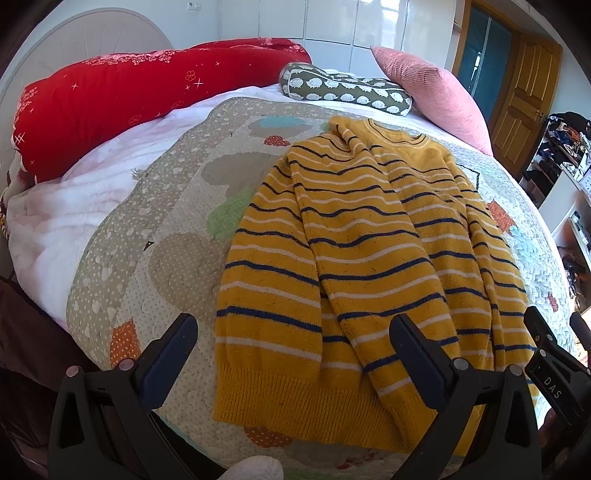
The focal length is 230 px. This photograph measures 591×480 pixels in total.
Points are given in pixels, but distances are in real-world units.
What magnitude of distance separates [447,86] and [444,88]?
1.1 cm

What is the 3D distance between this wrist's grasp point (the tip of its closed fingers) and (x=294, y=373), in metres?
0.04

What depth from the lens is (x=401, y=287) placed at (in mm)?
175

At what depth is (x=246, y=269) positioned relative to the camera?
17.7cm

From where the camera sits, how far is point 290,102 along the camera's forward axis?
489 millimetres

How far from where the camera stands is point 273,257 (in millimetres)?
190

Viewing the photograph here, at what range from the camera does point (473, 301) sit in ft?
0.51

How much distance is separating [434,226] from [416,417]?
0.19 metres

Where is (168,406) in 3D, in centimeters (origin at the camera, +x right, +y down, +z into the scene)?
(-10.0, 12.6, 12.8)

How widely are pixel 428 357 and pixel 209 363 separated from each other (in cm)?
14.9

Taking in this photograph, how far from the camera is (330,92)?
0.53m

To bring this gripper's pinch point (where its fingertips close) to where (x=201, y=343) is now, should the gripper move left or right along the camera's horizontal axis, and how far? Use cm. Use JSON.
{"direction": "left", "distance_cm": 7.3}

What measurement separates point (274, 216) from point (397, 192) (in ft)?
0.56

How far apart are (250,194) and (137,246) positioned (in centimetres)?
14.9

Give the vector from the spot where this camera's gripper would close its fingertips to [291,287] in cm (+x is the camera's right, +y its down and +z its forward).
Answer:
(-0.1, -0.5, 4.0)

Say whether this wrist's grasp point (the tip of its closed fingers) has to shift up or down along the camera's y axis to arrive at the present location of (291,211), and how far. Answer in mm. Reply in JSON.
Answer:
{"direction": "up", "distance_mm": 74}

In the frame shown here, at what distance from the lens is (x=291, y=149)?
0.30 meters

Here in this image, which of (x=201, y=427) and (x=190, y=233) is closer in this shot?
(x=201, y=427)

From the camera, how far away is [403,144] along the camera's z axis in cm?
37.4

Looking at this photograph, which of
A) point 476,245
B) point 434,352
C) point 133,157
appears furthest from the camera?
point 133,157

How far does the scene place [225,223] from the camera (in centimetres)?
24.1

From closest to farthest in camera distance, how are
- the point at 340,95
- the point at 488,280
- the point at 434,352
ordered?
the point at 434,352
the point at 488,280
the point at 340,95

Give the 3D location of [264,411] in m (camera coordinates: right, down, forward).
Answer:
(-0.019, 0.105, 0.118)

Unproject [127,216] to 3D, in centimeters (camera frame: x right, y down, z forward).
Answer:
(-20.9, -4.1, 23.0)

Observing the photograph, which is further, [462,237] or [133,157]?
[133,157]

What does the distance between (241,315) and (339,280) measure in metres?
0.09

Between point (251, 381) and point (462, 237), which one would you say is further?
point (462, 237)
